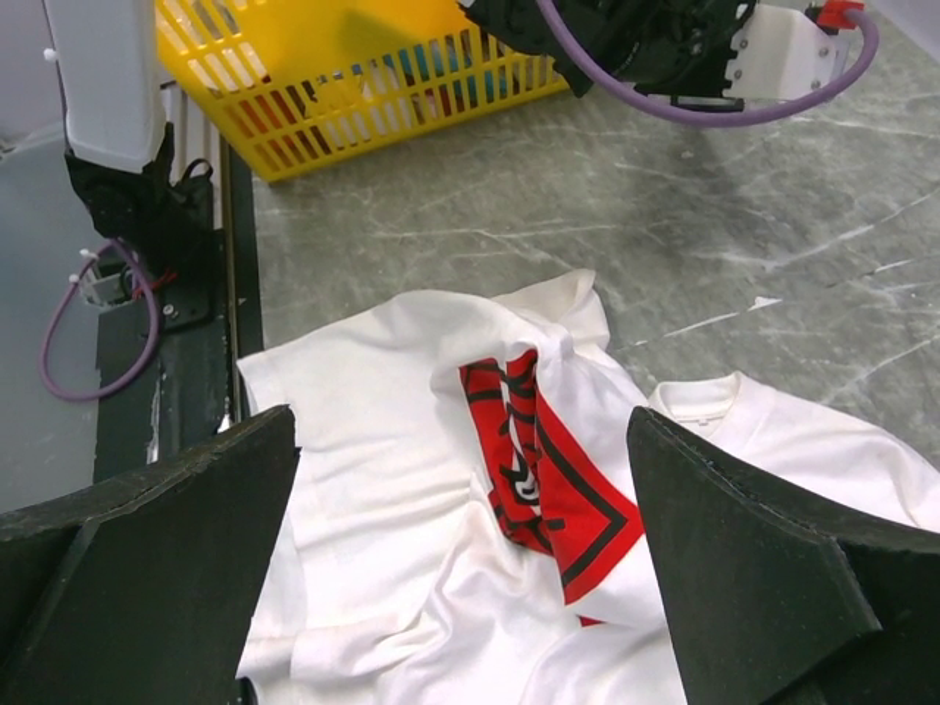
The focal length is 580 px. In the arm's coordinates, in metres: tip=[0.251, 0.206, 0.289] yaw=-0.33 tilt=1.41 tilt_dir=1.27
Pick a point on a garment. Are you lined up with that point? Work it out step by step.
Garment: at (400, 598)
Spot straight below the gripper: (530, 583)
Error right in the picture ≈ -0.090 m
Error up in the picture ≈ -0.006 m
Picture right, in the arm's axes = (cos(yaw), sin(yaw)) = (cos(-0.33), sin(-0.33)) = (0.946, -0.324)
Picture up, in the arm's axes = (-sin(yaw), cos(yaw)) = (0.324, 0.946)
Move = error right × picture right + error up × picture up = -0.090 × (0.946, -0.324) + (-0.006) × (0.324, 0.946) = (-0.087, 0.023) m
New position = tip + move = (0.251, 0.206) + (-0.087, 0.023) = (0.164, 0.229) m
Length of the move = √((-0.087)² + 0.023²) = 0.090 m
Lined up (within 0.02 m)? 0.090 ≥ 0.02, so no
